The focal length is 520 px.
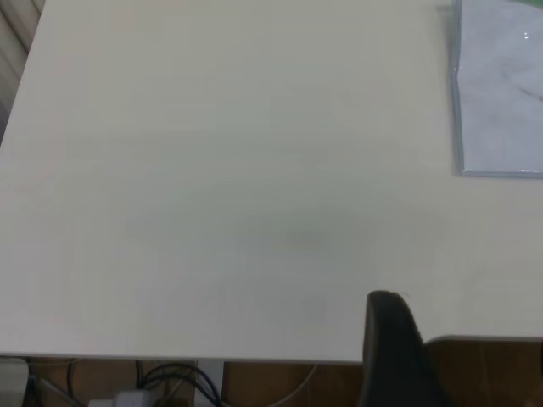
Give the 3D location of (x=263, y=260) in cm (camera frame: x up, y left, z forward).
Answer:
(-4.8, 1.3, 48.4)

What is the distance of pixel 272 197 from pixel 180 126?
5.11 inches

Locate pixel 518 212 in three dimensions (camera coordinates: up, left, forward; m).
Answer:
(-0.003, -0.230, 0.501)

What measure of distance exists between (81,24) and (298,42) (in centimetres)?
25.7

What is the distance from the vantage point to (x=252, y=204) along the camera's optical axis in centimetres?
51.0

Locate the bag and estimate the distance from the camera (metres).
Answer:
[501, 93], 0.554 metres

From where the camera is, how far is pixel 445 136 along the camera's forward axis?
53.8cm

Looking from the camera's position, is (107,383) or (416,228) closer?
(416,228)

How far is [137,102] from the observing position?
566 millimetres

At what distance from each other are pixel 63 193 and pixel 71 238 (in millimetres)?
52

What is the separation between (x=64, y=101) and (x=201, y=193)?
19.4 centimetres

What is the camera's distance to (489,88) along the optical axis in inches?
21.95

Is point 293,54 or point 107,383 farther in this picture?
point 107,383

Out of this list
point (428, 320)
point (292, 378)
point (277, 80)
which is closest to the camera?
point (428, 320)

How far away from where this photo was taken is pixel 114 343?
454 millimetres

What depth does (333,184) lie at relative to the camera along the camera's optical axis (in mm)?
517

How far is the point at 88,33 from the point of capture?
610mm

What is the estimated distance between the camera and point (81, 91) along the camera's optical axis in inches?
22.64
